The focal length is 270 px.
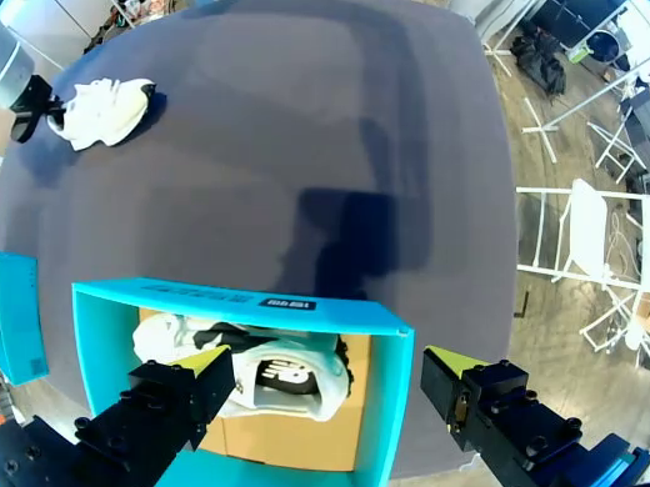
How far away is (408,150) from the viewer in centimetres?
35.5

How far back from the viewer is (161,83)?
1.208 ft

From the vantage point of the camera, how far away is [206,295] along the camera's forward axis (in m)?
0.27

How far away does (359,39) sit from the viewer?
373 millimetres

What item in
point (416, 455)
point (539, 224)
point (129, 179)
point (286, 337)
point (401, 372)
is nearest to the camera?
point (401, 372)

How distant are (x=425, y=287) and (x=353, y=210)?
145 millimetres

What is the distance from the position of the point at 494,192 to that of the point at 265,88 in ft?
1.31

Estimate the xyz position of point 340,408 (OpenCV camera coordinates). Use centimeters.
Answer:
(2.1, 23.5, 32.3)

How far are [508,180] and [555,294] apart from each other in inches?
53.99

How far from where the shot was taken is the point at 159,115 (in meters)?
0.36

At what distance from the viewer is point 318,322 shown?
0.657 feet

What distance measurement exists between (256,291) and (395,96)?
1.179 ft

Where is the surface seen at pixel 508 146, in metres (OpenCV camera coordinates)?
(0.318, -0.172, 0.358)

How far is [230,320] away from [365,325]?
0.11 metres

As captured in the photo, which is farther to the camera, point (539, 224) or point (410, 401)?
point (539, 224)

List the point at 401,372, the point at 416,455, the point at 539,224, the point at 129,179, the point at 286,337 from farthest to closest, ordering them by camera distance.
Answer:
the point at 539,224
the point at 129,179
the point at 416,455
the point at 286,337
the point at 401,372

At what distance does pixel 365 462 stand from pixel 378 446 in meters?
0.07

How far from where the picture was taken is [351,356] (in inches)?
12.90

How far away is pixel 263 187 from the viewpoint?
0.35 meters

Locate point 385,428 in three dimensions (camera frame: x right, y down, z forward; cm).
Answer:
(6.0, 18.4, 21.1)

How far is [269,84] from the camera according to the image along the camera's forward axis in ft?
1.20

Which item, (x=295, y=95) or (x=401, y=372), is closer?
(x=401, y=372)

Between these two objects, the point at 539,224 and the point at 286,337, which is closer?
the point at 286,337
